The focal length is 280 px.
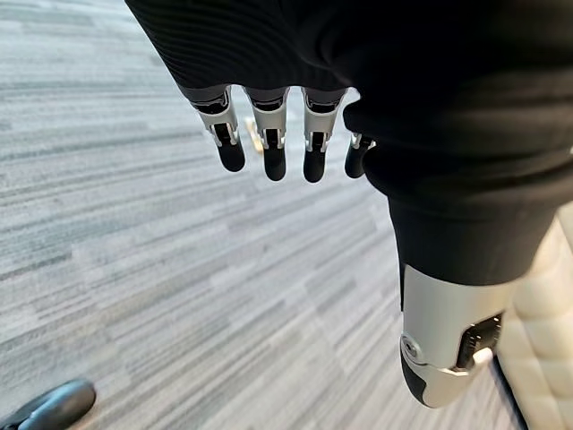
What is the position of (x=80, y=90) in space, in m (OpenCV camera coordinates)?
(-0.464, -0.306, 0.609)

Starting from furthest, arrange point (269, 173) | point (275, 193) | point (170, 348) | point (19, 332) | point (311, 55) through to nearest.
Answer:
1. point (275, 193)
2. point (170, 348)
3. point (19, 332)
4. point (269, 173)
5. point (311, 55)

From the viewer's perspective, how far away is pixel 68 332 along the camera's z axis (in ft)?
1.61

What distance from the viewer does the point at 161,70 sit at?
737mm

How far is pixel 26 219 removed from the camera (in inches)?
19.61

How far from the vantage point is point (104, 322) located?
52.5 centimetres

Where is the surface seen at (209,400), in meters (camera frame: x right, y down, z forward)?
(-0.178, 0.363, 0.597)

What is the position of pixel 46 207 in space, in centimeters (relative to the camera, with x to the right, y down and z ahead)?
(-46.0, -4.4, 52.1)

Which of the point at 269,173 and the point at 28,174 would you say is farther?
the point at 28,174

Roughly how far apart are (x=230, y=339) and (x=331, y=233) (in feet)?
1.62

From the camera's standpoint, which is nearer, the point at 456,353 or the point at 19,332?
the point at 456,353

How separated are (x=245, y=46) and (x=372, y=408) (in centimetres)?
103.8

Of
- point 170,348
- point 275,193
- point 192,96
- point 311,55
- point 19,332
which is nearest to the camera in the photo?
point 311,55

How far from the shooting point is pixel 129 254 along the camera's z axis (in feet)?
1.90

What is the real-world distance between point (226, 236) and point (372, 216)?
674mm

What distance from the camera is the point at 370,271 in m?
1.05

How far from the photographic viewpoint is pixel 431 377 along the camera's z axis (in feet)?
0.25

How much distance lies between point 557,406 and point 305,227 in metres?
1.38

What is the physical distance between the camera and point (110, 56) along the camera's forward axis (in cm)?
66.8

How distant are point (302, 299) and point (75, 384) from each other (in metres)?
0.53

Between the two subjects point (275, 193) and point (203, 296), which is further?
point (275, 193)

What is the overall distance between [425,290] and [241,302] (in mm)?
671

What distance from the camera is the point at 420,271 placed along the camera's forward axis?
71mm
